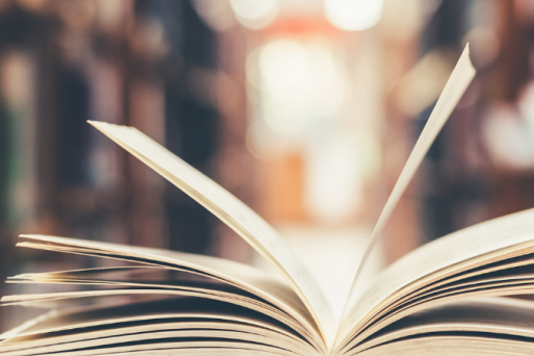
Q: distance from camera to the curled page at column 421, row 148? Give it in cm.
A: 37.8
